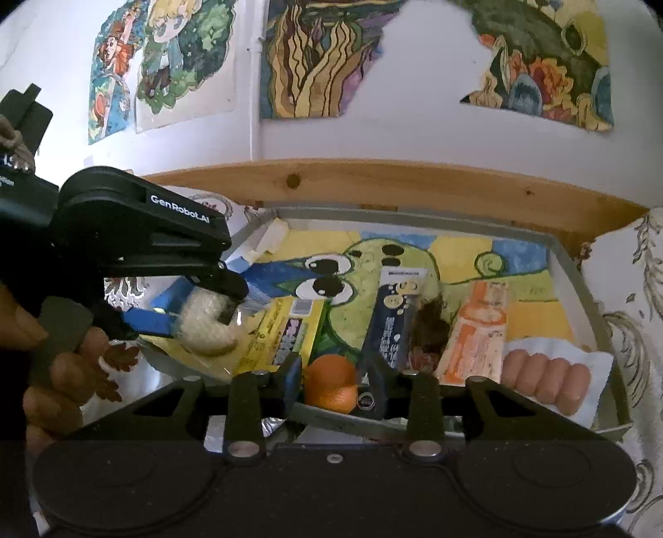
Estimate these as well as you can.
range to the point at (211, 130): 17 inches
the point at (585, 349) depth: 7 inches
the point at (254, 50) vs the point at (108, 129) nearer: the point at (254, 50)
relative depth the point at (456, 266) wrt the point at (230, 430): 9 inches
